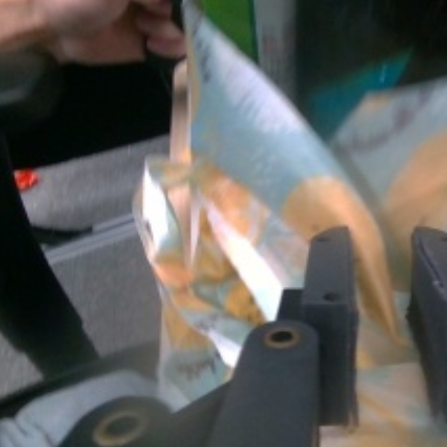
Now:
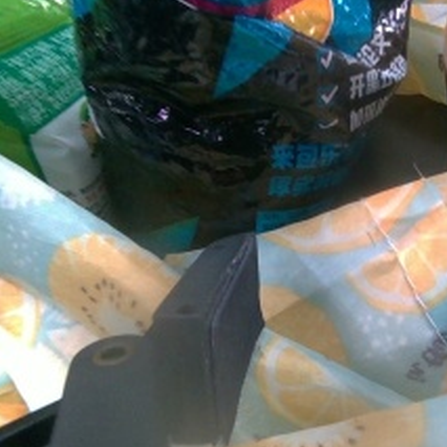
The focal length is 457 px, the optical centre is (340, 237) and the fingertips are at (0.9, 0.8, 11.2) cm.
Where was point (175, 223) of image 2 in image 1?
[385, 57]
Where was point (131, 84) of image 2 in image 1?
out of view
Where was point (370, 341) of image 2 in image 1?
out of view
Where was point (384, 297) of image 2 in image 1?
out of view
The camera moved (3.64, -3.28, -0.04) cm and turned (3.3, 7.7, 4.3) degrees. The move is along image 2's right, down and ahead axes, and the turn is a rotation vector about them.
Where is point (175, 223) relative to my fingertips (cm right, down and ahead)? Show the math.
Match in image 1: (385, 57)
Lens distortion: small
Corrected for the turn = (385, 57) rotated by (-3.3, -7.7, -4.3) degrees = (311, 87)
Disparity in x = 311 − 175 = 136 px
Pixels from centre = 311 − 340 = -29 px
Depth = (focal length × move right − pixels from centre × move ahead) / disparity = (457 × 3.64 − (-29) × (-0.04)) / 136 = (1663.48 − 1.16) / 136 = 1662.32 / 136 = 12.2 cm
Right of the camera = (x − centre x) × depth / focal length = (175 − 340) × 12.2 / 457 = -4.4 cm
Down from the camera = (y − centre y) × depth / focal length = (223 − 237) × 12.2 / 457 = -0.4 cm
Offset = (right, down, depth) − fingertips = (-4.4, -0.4, 12.2) − (0.9, 0.8, 11.2) = (-5.3, -1.2, 1.0) cm
Between the fingers? no
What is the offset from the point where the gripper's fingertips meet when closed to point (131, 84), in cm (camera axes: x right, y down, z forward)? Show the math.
Match in image 1: out of view, so can't triangulate
Depth ≈ 10.0 cm
Right of the camera = (x − centre x) × depth / focal length = (131 − 340) × 10.0 / 457 = -4.6 cm
Down from the camera = (y − centre y) × depth / focal length = (84 − 237) × 10.0 / 457 = -3.3 cm
Offset = (right, down, depth) − fingertips = (-4.6, -3.3, 10.0) − (0.9, 0.8, 11.2) = (-5.5, -4.1, -1.2) cm
Between the fingers? no
